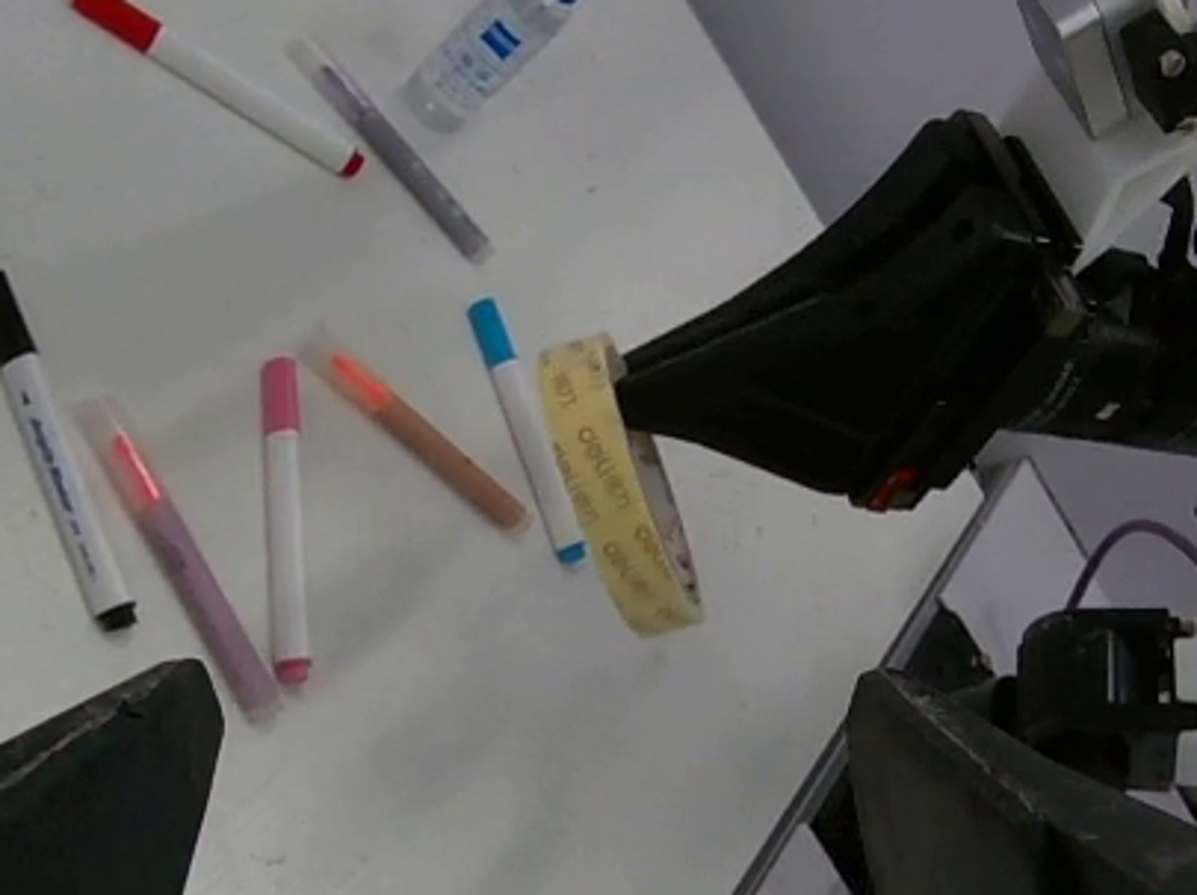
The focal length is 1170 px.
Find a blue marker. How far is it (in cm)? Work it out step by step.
Pixel: (489, 329)
Endpoints: (481, 303), (575, 561)
Size in pixels = √((575 − 481)² + (561 − 303)²) = 275 px
True size ≈ 12.1 cm
Depth = focal length × true size / size in pixels = 1170 × 12.1 / 275 = 51.5 cm
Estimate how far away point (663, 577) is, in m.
0.317
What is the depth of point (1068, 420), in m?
0.346
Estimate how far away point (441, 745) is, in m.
0.440
